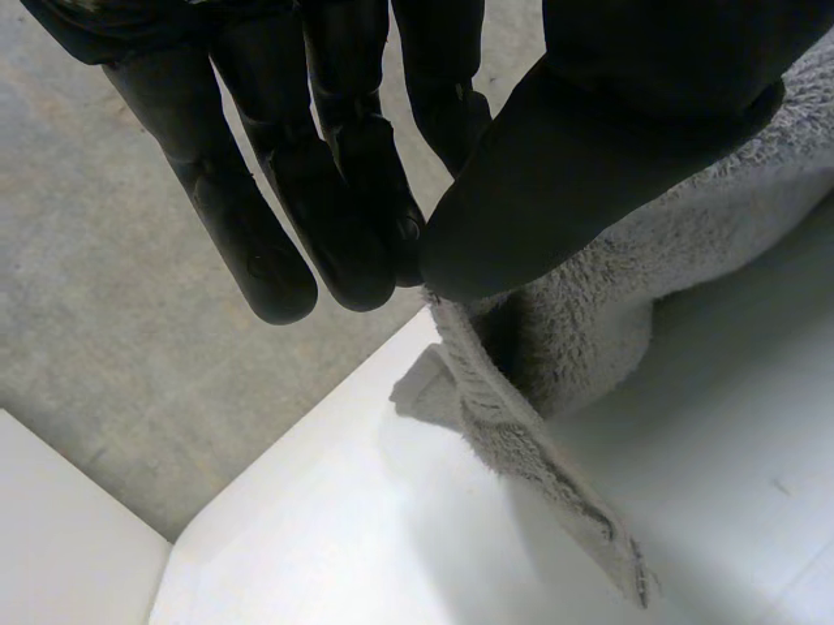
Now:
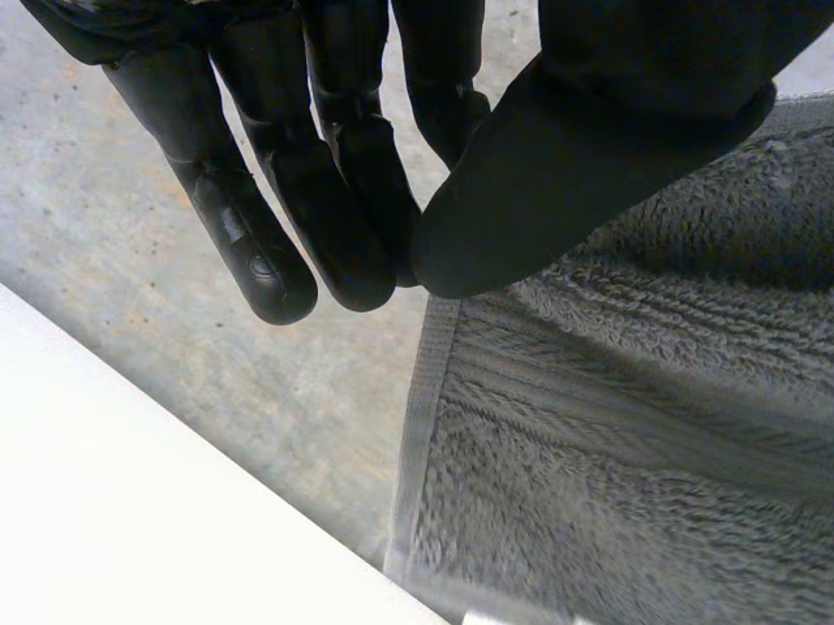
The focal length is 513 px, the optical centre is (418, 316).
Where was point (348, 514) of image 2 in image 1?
[64, 416]
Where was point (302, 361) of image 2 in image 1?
[30, 237]
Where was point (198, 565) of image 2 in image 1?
out of view
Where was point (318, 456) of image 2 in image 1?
[35, 347]
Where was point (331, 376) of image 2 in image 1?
[65, 260]
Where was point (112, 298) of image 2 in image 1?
out of view
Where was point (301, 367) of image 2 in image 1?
[27, 244]
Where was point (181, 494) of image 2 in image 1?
out of view
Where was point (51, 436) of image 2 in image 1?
out of view
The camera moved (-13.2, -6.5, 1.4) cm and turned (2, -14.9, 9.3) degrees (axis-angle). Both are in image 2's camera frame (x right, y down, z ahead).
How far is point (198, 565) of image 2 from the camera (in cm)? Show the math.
In image 1: out of view, so can't triangulate
Depth ≈ 59.0 cm
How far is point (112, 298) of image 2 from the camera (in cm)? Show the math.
In image 1: out of view, so can't triangulate
Depth ≈ 62.4 cm
